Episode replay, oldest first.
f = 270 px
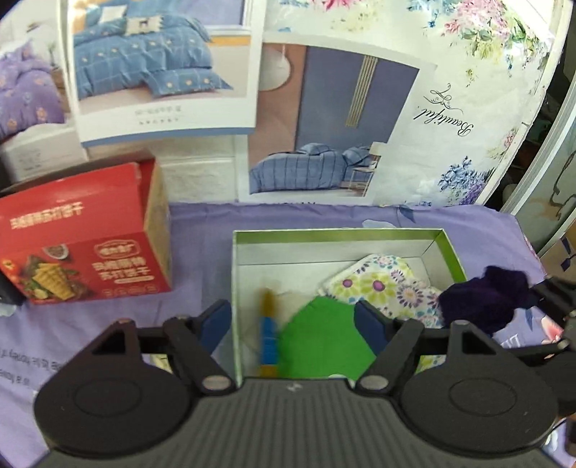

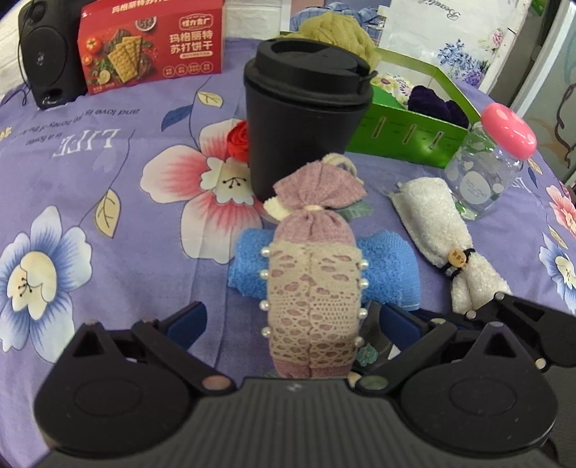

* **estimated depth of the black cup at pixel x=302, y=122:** 14.0 cm
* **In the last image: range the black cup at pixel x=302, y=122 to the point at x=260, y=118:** 2.9 cm
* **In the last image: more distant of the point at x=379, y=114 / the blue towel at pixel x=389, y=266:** The point at x=379, y=114
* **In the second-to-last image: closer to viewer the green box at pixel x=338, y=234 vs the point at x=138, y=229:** The point at x=138, y=229
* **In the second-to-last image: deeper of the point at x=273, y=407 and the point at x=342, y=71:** The point at x=342, y=71
